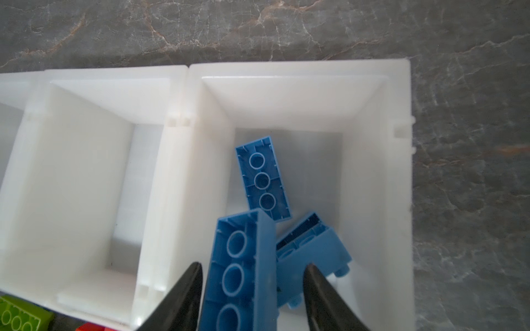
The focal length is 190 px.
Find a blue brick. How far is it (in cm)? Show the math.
Pixel: (256, 155)
Edges: (244, 186), (281, 177)
Apparent span = √((281 − 244)² + (186 − 177)²) = 38 px
True span ≈ 3.0 cm
Distance = focal length × true span ÷ apparent span = 190 × 3.0 ÷ 38 = 15.0 cm
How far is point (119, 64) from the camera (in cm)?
23.3
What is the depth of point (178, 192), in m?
0.10
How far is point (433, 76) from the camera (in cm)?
16.0
